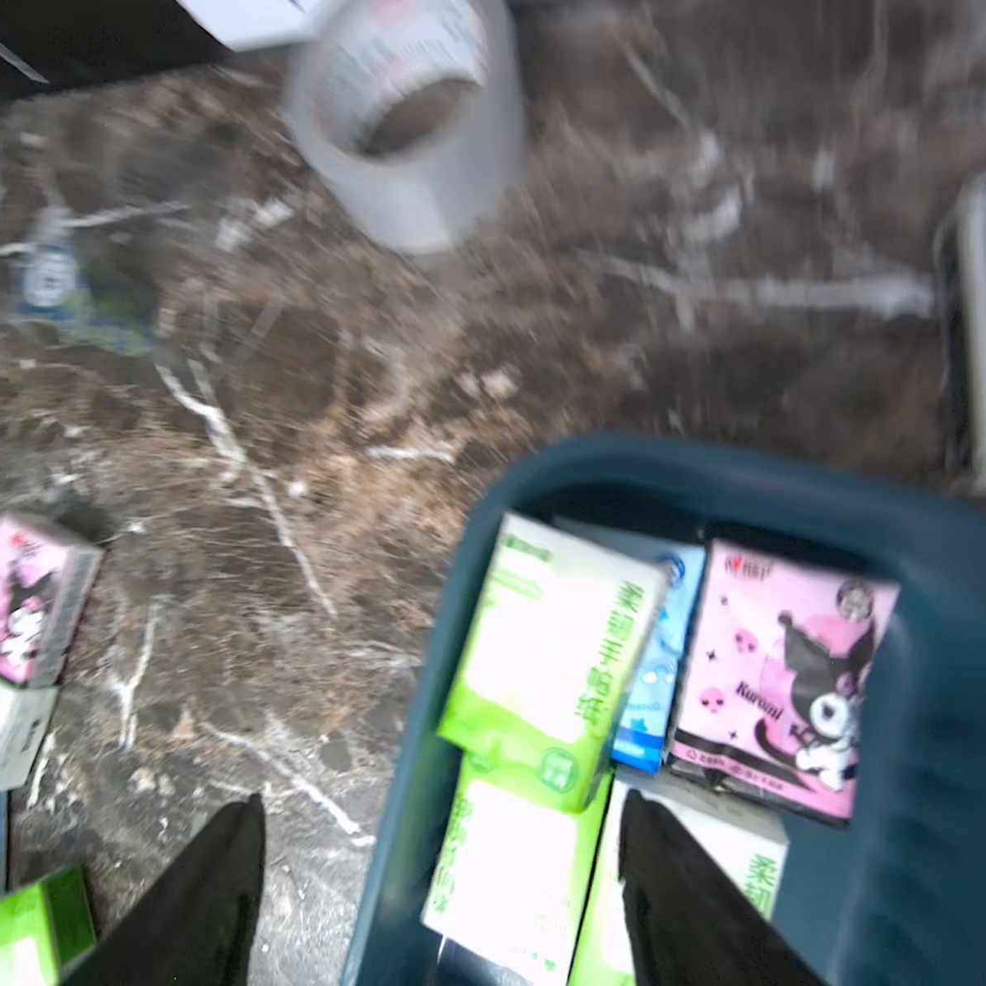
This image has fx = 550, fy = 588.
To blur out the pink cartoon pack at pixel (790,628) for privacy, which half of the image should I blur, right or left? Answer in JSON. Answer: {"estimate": "right"}
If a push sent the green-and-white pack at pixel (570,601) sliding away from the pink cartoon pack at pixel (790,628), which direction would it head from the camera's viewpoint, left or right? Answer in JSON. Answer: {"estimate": "left"}
